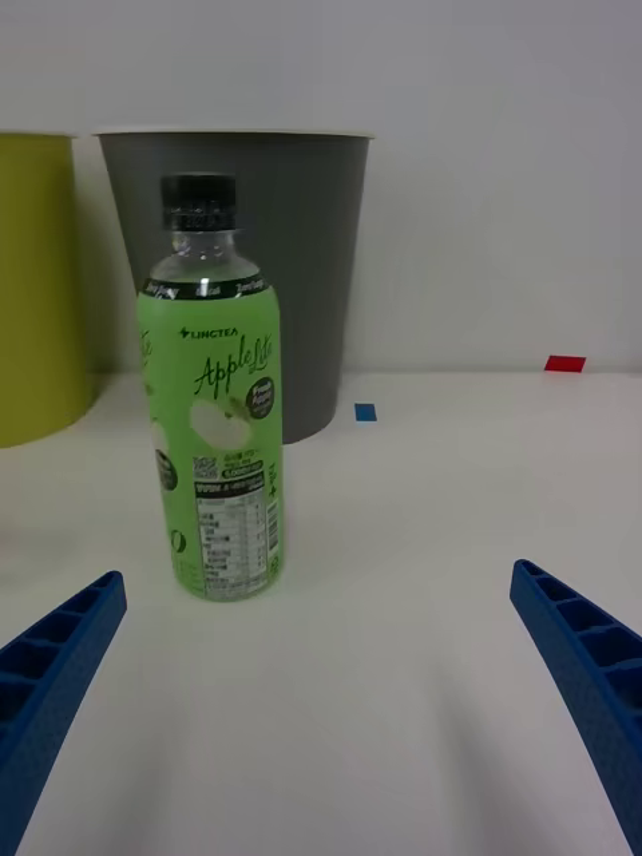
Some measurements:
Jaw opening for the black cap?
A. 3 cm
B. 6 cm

A. 3 cm

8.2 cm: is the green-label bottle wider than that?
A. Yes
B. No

B. No

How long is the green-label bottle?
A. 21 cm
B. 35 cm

A. 21 cm

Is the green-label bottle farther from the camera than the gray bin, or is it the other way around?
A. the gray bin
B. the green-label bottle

A. the gray bin

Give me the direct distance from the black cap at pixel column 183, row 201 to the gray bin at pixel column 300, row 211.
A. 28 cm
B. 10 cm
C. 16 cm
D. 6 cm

C. 16 cm

